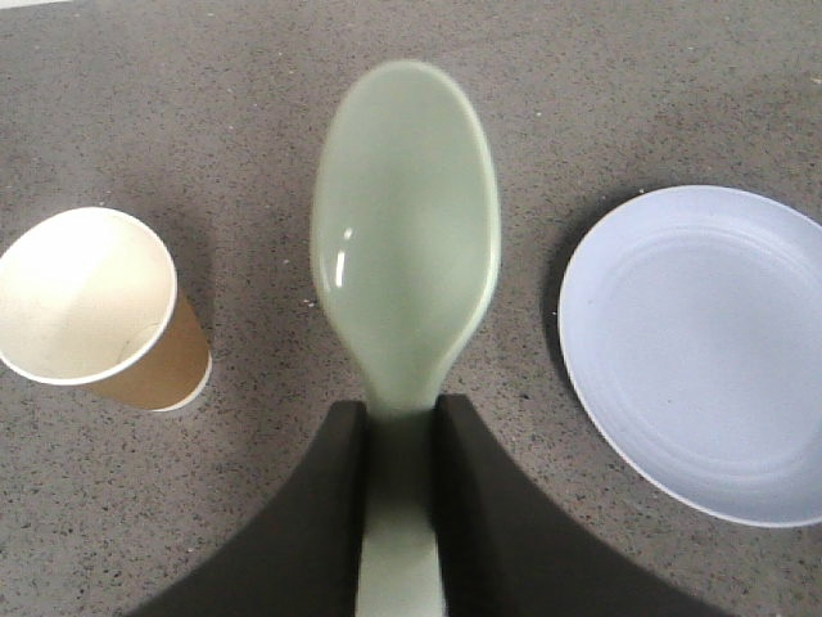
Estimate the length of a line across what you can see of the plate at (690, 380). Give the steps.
Real size ~ 21.4 cm
Opposite edges: (690, 187), (690, 504)
Size in the image = 504 - 187 = 317 px
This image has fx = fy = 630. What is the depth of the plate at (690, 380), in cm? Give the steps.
Distance = focal length * real size / size in the image = 630 * 21.4 / 317 = 42.5 cm
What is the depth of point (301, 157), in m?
0.485
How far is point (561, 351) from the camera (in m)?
0.391
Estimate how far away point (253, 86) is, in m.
0.513
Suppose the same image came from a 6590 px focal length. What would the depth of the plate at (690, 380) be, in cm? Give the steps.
Distance = focal length * real size / size in the image = 6590 * 21.4 / 317 = 444.9 cm
